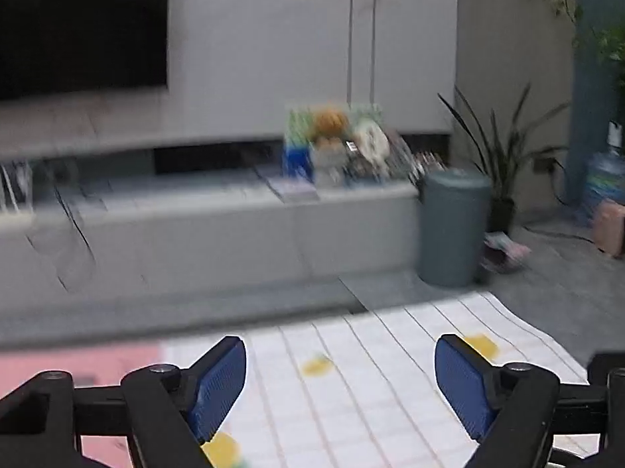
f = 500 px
The width of the grey bin @ (457,199) is 23 centimetres.
A ruler laid along the grey bin @ (457,199) would read about 43 centimetres.
The grey bin @ (457,199) appears at a camera distance of 167 centimetres.
